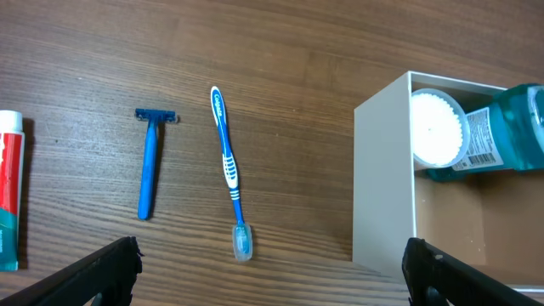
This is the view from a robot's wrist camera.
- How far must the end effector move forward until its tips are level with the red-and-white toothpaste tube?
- 161 mm
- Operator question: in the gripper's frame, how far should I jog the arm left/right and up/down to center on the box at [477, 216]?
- 265 mm right, 155 mm down
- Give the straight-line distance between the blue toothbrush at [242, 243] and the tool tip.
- 185 mm
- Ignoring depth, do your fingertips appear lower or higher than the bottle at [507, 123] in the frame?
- lower
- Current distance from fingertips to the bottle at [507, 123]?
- 270 mm
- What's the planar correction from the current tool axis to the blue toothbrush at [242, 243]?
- 28 mm left, 125 mm down
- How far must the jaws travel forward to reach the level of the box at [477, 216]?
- 211 mm
